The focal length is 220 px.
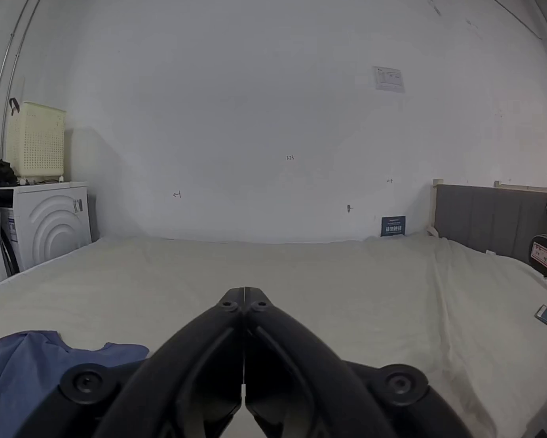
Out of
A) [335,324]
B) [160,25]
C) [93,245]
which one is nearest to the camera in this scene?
[335,324]

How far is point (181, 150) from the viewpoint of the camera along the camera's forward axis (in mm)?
1159

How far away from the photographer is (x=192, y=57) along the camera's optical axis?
1.051m

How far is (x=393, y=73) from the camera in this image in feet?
3.640

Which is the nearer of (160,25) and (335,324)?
(335,324)

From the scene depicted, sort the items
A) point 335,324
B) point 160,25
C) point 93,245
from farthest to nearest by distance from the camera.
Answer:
point 160,25
point 93,245
point 335,324

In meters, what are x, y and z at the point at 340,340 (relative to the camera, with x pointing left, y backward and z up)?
(-0.154, -0.450, -0.270)

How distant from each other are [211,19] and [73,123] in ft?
4.094

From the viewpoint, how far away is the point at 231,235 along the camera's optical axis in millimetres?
1250

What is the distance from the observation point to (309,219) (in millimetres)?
1250

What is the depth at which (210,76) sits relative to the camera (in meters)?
1.083

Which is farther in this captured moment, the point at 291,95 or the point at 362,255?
the point at 291,95

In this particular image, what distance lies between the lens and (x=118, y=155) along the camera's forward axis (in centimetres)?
114.7

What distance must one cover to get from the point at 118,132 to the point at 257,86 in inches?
36.47

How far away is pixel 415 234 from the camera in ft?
3.984

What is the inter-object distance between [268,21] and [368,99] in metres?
0.778

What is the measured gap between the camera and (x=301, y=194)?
4.017ft

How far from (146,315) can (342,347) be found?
469mm

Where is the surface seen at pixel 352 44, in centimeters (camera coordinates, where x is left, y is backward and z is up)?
(-53.4, -106.9, 104.4)

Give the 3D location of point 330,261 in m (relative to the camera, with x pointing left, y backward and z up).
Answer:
(-0.237, -0.914, -0.179)

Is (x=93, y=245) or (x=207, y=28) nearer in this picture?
(x=93, y=245)

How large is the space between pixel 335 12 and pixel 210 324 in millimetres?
1709

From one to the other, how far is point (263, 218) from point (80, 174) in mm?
1313
